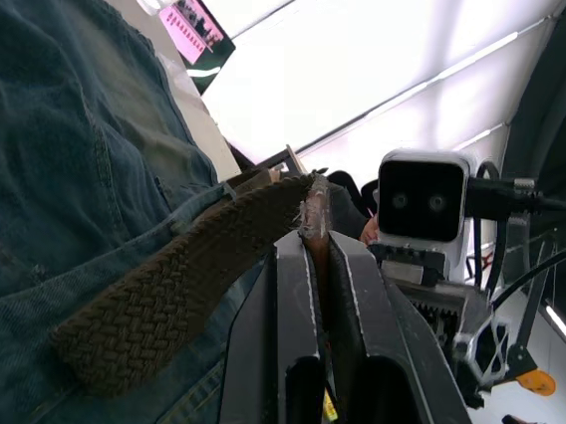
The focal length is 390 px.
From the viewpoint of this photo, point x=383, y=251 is 204 millimetres away.
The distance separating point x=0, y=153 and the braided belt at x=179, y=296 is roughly 103 millimetres.
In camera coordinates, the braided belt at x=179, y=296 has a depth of 159 millimetres.
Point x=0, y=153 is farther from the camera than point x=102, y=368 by 23 millimetres.
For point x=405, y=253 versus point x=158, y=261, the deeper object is point x=405, y=253.
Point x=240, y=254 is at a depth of 163 millimetres.
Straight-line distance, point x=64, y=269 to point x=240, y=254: 82 millimetres.
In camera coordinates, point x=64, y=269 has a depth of 175 millimetres.
